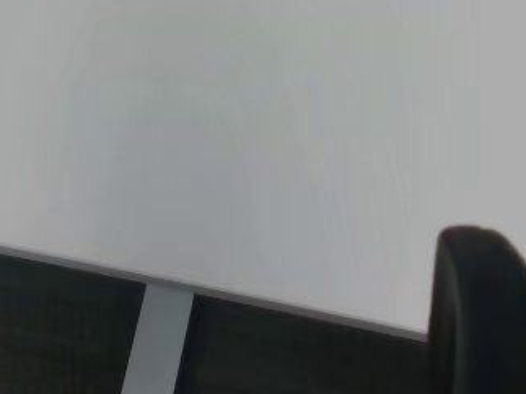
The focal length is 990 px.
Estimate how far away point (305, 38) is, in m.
0.533
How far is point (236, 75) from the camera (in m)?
0.524
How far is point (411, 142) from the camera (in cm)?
50.6
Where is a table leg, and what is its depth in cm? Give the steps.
Position in the image: (150, 376)
Edges: (131, 356), (178, 366)
Size in pixels = √((178 − 131)² + (366 − 356)²) = 48 px
Real size ≈ 6.7 cm
Depth = focal length × real size ÷ size in pixels = 990 × 6.7 ÷ 48 = 138.2 cm
